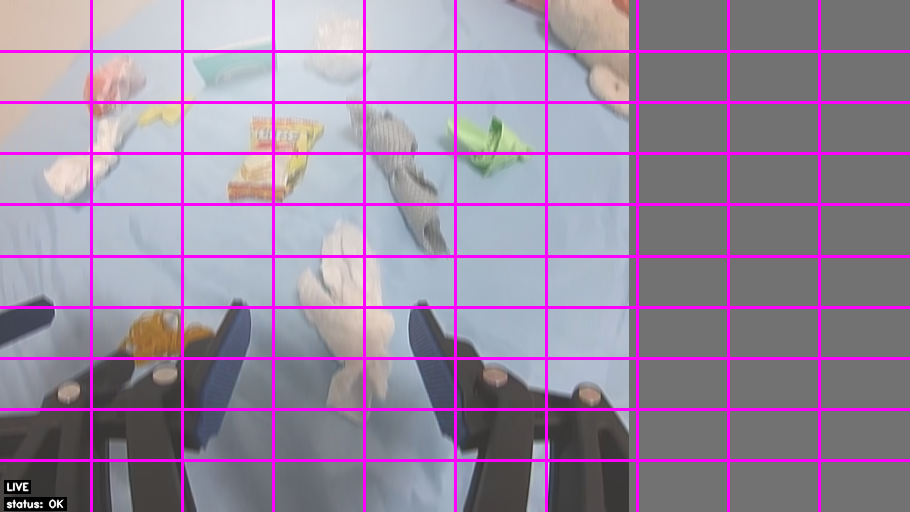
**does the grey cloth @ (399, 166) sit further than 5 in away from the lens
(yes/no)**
Yes

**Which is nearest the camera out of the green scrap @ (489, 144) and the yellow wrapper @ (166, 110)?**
The green scrap

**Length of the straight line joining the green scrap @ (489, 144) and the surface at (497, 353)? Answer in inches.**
6 in

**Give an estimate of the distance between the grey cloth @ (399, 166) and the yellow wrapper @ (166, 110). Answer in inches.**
11 in

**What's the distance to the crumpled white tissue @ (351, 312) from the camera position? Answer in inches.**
8 in

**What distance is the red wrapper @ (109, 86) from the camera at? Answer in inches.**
13 in

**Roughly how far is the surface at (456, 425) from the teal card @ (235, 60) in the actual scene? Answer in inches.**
15 in

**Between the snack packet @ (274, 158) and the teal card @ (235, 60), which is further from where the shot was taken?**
The teal card

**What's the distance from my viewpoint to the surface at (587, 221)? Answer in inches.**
9 in

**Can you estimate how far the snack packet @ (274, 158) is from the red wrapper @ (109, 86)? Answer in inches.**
11 in

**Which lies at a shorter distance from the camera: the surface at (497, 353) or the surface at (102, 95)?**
The surface at (497, 353)

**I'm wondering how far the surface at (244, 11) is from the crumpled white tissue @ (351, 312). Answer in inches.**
20 in

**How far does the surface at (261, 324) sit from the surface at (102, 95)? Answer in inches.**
14 in

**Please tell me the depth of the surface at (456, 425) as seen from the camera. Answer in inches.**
3 in

